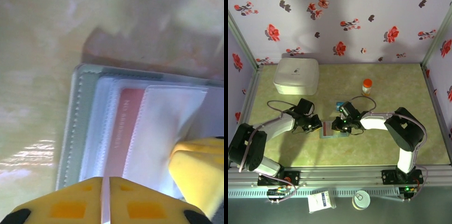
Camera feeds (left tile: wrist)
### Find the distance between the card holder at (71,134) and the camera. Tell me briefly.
4 in from the camera.

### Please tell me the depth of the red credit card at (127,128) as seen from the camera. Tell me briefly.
5 in.

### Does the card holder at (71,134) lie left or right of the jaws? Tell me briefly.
Left, judging by the image.

